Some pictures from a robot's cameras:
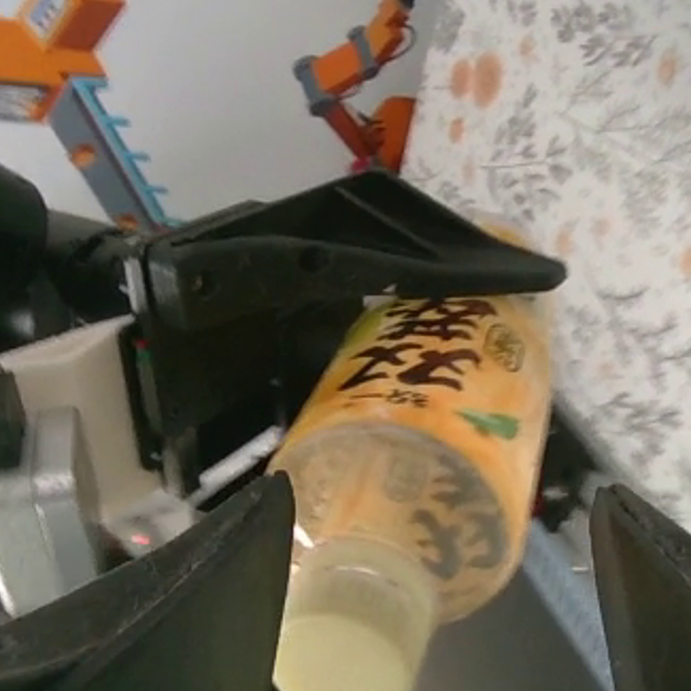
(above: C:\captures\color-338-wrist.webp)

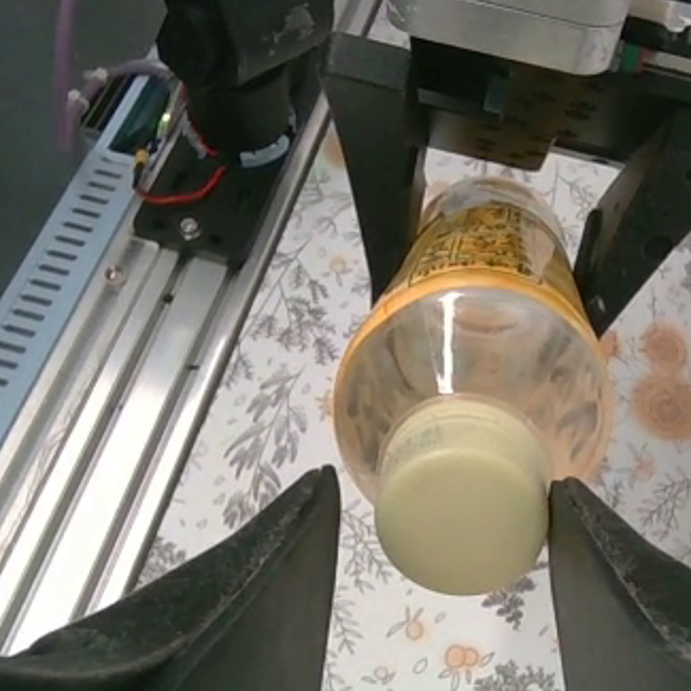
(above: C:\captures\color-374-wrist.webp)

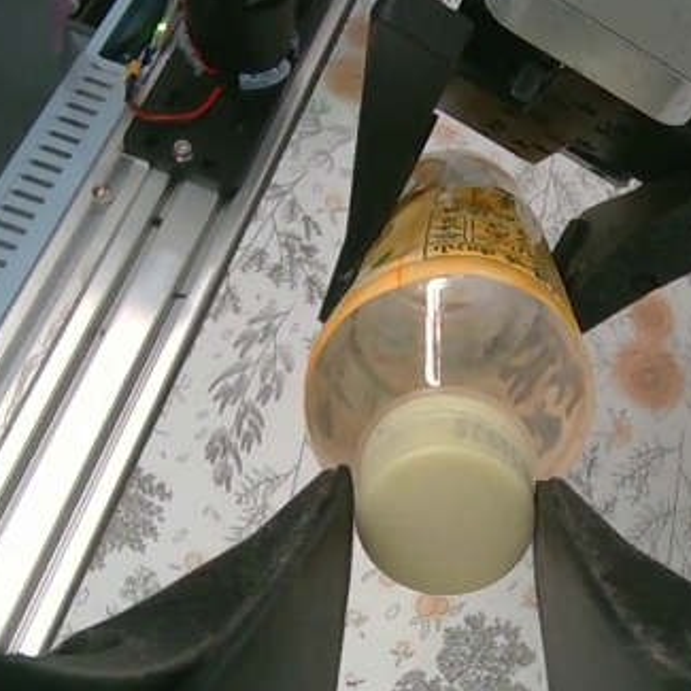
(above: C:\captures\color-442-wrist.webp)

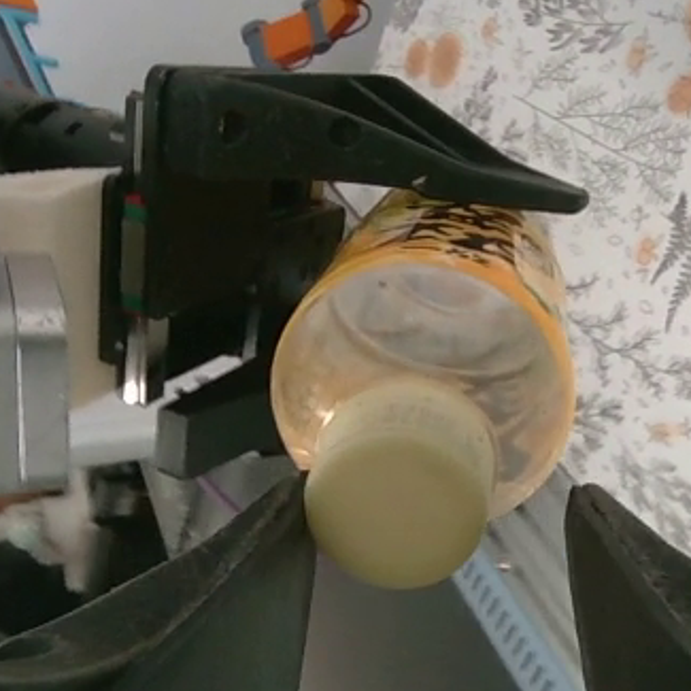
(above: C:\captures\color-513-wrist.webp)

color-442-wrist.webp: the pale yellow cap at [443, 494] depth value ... 13.3 cm
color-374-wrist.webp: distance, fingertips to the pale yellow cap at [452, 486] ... 1.2 cm
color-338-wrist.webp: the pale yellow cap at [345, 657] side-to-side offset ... 1.7 cm to the left
